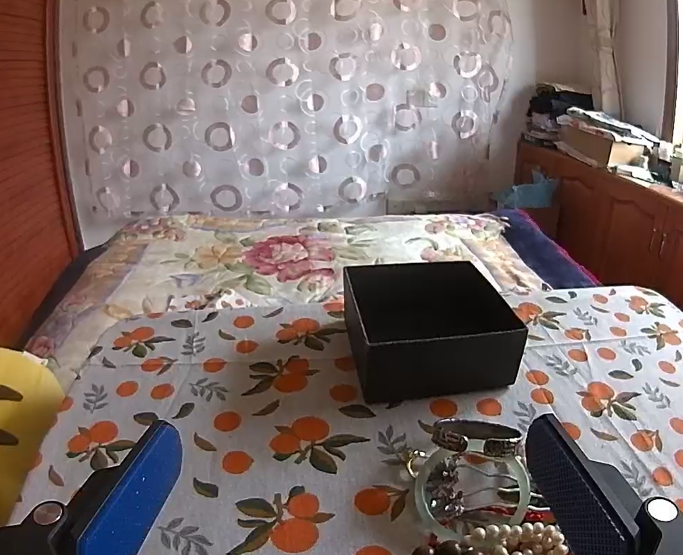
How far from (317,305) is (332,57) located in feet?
6.039

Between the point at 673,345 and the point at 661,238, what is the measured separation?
48.61 inches

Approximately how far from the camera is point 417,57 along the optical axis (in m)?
1.951

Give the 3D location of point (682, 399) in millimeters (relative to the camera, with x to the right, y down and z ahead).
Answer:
(313, 108, 289)

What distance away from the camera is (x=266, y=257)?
123.3 cm

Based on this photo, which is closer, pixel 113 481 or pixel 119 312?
pixel 113 481

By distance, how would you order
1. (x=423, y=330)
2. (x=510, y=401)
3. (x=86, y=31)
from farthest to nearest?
1. (x=86, y=31)
2. (x=423, y=330)
3. (x=510, y=401)

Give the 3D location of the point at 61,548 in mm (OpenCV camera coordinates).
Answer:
(-53, 49, 55)

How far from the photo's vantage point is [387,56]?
6.360ft

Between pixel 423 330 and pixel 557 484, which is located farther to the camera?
pixel 423 330

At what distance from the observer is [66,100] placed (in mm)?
1758

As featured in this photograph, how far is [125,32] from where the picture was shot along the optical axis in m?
1.684

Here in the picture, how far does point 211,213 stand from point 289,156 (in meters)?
0.502

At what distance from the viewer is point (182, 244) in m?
1.276

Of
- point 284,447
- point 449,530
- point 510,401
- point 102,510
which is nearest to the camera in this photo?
point 102,510

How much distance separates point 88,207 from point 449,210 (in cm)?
197.8

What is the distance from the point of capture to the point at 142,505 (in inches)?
3.23

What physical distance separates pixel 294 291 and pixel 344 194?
4.181 ft

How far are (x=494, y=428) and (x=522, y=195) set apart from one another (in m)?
1.827

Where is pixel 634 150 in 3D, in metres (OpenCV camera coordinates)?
(1.284, -0.581, 1.515)

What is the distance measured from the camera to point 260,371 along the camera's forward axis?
0.353 metres

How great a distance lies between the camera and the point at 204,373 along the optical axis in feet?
1.149

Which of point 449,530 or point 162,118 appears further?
point 162,118
